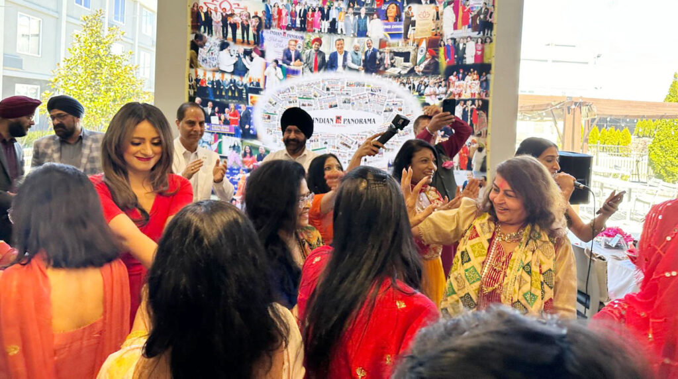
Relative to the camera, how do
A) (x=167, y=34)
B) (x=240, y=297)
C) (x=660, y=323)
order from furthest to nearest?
(x=167, y=34), (x=660, y=323), (x=240, y=297)

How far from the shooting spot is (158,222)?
6.95 feet

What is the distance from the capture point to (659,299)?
144cm

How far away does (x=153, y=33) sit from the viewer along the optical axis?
488cm

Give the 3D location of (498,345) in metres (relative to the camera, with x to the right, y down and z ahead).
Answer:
(0.15, 0.14, 0.50)

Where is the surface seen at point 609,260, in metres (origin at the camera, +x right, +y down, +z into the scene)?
(1.88, 0.49, 3.80)

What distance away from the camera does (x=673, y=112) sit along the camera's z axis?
568 cm

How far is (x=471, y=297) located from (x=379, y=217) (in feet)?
2.57

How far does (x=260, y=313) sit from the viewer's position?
3.82 feet

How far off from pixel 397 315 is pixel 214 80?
3430 mm

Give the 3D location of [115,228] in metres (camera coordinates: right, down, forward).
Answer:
(-0.78, 0.14, 1.91)

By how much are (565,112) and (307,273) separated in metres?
4.84

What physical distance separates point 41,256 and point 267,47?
123 inches

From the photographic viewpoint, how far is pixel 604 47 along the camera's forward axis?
18.6 ft

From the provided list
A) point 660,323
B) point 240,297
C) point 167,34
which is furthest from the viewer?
point 167,34

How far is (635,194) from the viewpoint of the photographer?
19.1 ft

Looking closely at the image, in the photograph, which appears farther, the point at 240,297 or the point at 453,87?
the point at 453,87

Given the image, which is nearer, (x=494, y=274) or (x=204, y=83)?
(x=494, y=274)

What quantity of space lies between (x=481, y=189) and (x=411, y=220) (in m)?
2.54

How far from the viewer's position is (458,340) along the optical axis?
54cm

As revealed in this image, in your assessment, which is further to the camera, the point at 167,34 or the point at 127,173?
the point at 167,34

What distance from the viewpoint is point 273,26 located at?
14.4 feet

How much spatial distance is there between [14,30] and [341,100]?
296cm
